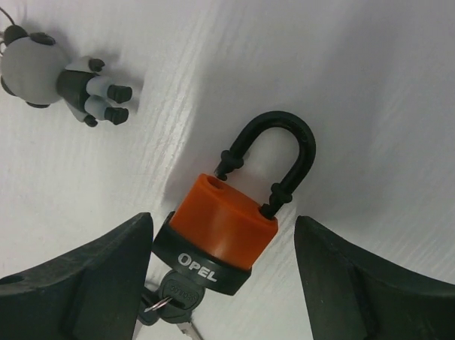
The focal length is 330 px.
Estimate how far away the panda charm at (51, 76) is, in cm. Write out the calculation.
True span ≈ 5.4 cm
Edges: (2, 53), (127, 111)
Span in pixels = √((127 - 2)² + (111 - 53)²) = 138 px
Distance = focal length × true span / span in pixels = 330 × 5.4 / 138 = 12.9 cm
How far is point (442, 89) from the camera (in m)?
0.122
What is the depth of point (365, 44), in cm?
12.0
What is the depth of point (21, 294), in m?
0.055
